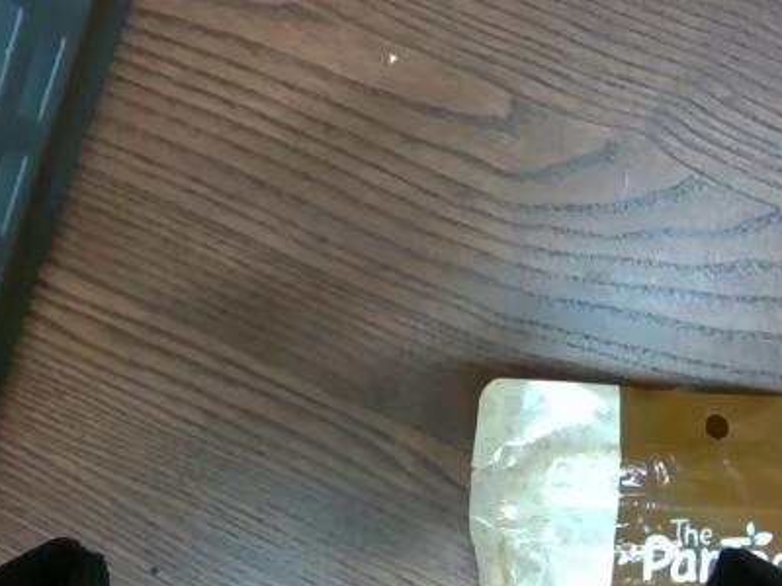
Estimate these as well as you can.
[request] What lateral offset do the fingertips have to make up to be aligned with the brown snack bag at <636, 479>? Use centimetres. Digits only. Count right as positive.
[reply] 7.3
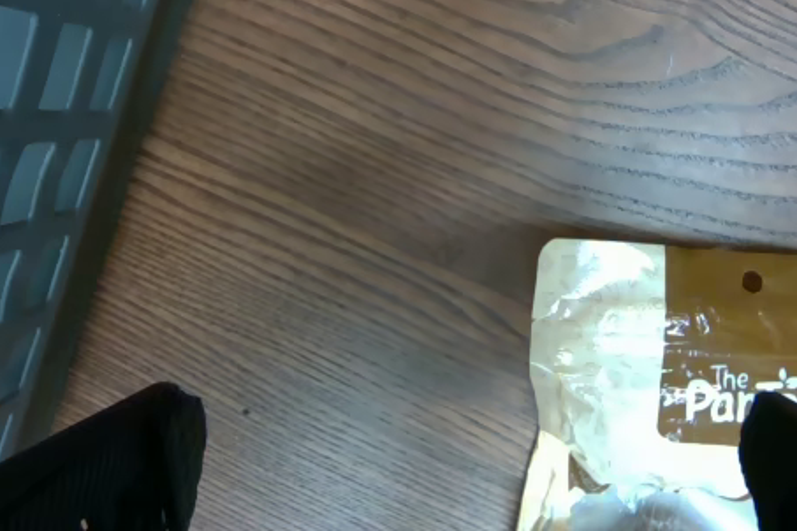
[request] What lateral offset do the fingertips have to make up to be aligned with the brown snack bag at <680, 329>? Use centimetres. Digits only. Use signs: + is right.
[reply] 7.3
